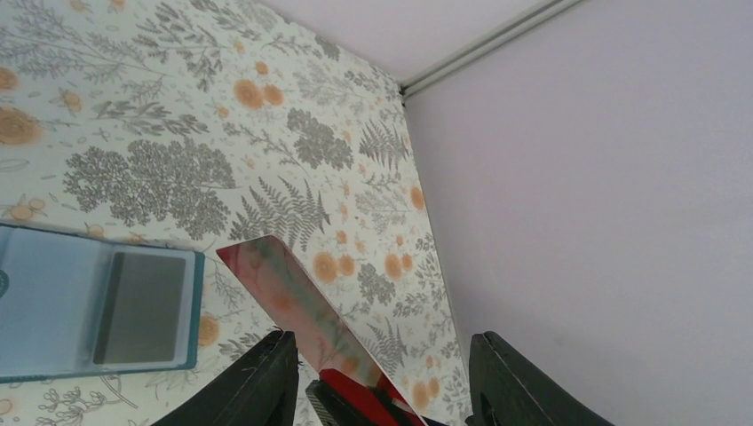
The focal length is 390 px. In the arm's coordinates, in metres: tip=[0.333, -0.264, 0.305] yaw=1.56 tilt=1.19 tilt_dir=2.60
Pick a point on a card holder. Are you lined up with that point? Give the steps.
Card holder: at (100, 297)
Spot straight below the gripper: (51, 393)
Error right in the image ≈ 0.005 m
Error up in the image ≈ 0.065 m
Image right, in the arm's axes = (cos(yaw), sin(yaw)) = (cos(1.56), sin(1.56)) = (0.011, 1.000)
Image up, in the arm's axes = (-sin(yaw), cos(yaw)) = (-1.000, 0.011)
Move = error right · image right + error up · image up = 0.005 · (0.011, 1.000) + 0.065 · (-1.000, 0.011) = (-0.065, 0.006) m
Goal = tip + move = (0.333, -0.264) + (-0.065, 0.006) = (0.268, -0.258) m
Distance to move = √((-0.065)² + 0.006²) = 0.065 m
Lined up (within 0.02 m)? 0.065 ≥ 0.02, so no
